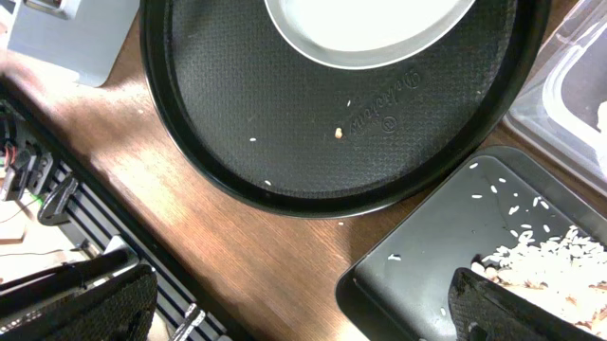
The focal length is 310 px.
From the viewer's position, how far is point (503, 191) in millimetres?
250

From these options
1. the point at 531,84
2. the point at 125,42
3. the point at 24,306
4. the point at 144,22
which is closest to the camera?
the point at 531,84

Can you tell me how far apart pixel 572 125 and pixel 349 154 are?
16.8cm

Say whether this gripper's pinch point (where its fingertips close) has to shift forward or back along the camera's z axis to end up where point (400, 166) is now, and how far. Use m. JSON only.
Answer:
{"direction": "forward", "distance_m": 0.179}

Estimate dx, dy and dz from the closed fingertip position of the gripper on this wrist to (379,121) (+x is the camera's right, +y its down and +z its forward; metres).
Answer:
(0.071, -0.078, 0.181)

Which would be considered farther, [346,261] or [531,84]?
[346,261]

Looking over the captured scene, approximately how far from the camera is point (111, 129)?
38.2 cm

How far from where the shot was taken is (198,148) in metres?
0.336

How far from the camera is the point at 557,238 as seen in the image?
24.0 centimetres

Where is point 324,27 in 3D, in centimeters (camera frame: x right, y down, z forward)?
(2.2, -13.1, 28.2)

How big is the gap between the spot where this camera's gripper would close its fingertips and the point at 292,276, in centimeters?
24.1

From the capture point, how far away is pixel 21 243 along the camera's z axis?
1671mm

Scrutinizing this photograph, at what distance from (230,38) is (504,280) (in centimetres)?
33.8

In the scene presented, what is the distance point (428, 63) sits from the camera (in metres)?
0.259

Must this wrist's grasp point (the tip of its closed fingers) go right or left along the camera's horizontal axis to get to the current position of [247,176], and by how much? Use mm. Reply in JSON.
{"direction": "left", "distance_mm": 56}

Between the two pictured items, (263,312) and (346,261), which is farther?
(263,312)

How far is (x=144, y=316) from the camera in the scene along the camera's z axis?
0.088 m

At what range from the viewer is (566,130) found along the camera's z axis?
0.742 feet

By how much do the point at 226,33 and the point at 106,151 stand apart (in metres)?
0.218

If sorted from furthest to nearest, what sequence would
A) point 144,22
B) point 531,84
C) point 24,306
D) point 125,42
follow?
point 125,42 > point 144,22 > point 24,306 > point 531,84

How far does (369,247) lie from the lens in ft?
0.963

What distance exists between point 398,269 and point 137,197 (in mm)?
313

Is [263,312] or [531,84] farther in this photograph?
[263,312]

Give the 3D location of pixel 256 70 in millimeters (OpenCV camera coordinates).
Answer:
(-45, -100, 310)

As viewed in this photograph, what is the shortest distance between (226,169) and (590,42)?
0.323 m

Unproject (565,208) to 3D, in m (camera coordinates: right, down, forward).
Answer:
(0.206, 0.030, 0.236)

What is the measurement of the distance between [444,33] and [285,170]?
18.2 cm
